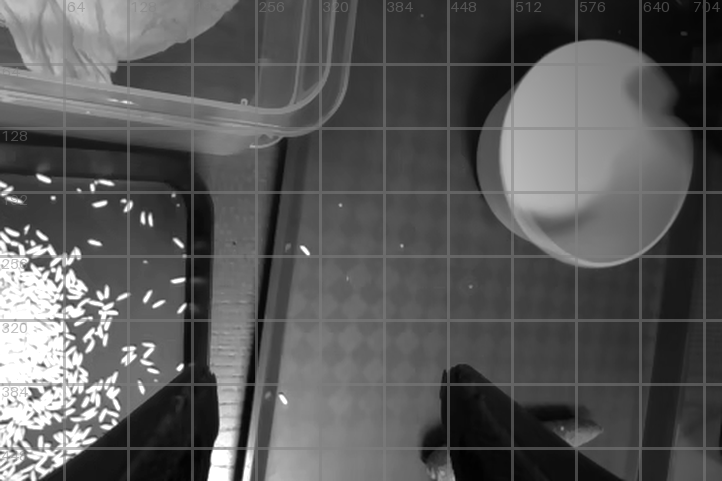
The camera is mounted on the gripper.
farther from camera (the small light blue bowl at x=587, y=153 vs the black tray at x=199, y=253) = The small light blue bowl.
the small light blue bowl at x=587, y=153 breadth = 4.2 inches.
